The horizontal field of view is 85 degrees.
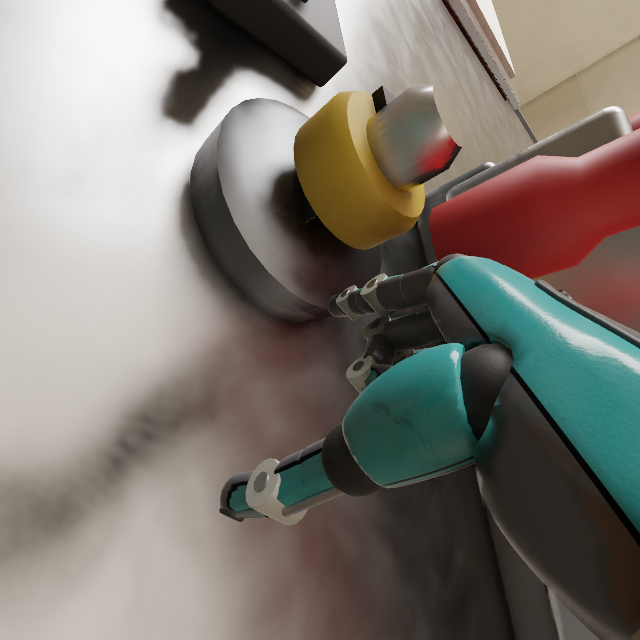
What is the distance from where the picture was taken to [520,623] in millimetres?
265

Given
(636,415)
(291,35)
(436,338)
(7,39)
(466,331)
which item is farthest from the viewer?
(291,35)

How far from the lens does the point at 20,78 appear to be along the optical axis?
12.5 centimetres

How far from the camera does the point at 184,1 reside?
0.19 metres

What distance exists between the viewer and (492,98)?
2.890ft

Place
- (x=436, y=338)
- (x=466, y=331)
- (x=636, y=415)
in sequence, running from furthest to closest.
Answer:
1. (x=436, y=338)
2. (x=466, y=331)
3. (x=636, y=415)

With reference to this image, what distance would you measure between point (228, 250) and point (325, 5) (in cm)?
22.1

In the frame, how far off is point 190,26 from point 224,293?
154mm

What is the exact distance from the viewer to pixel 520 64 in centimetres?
297.6

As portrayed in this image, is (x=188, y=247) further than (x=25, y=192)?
Yes

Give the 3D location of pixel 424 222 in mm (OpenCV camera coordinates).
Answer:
(99, -92, 330)

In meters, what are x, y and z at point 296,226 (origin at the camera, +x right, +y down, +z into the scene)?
(-0.011, -0.044, 0.166)

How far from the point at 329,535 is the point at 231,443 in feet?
0.24

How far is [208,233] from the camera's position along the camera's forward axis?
0.520ft

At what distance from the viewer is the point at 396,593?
0.19m

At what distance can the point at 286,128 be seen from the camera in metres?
0.18

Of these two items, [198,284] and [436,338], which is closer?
[436,338]

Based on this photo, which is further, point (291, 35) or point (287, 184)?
point (291, 35)

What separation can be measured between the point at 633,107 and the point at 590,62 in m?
0.58

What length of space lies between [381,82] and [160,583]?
442 millimetres

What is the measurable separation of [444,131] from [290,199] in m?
0.07

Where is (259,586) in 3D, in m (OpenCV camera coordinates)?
(-0.024, 0.107, 0.140)

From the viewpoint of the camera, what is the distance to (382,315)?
0.373 feet
